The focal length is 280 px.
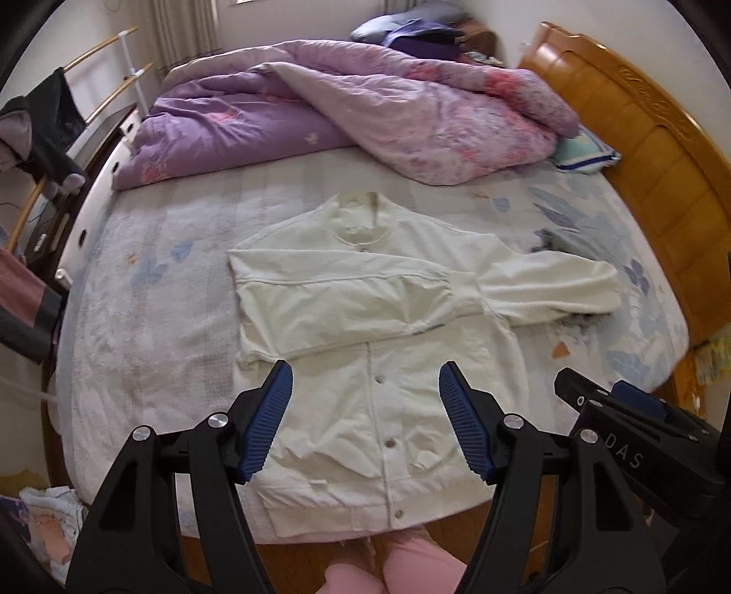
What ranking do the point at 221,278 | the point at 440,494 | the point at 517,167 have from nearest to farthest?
the point at 440,494
the point at 221,278
the point at 517,167

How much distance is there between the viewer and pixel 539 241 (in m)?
0.648

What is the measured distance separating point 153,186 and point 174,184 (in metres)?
0.092

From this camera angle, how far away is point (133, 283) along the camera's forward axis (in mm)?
497

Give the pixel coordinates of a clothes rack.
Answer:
(140, 73)

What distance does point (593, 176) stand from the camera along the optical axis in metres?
0.844

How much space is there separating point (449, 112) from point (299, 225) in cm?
56.0

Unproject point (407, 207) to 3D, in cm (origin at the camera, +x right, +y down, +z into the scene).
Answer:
(10.1, -21.2, 65.9)

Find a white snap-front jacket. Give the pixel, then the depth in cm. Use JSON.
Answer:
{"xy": [366, 328], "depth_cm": 49.7}

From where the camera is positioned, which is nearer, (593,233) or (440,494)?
(440,494)

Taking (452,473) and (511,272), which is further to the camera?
(511,272)

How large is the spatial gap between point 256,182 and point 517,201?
0.745 m

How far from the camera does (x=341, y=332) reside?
490 mm

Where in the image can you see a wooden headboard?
(640, 150)

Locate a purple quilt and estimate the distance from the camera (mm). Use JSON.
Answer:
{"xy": [347, 104], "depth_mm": 643}

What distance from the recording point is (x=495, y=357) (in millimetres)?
484

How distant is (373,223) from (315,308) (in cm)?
23.2

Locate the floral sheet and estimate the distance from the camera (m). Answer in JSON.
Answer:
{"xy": [151, 283], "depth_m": 0.505}

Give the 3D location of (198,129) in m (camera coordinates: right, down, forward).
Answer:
(-0.516, -0.508, 0.640)

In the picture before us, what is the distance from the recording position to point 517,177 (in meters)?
0.768

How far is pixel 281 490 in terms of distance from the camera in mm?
346

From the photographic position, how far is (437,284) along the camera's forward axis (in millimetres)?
538

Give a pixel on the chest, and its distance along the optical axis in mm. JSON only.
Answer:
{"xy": [411, 237], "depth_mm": 594}
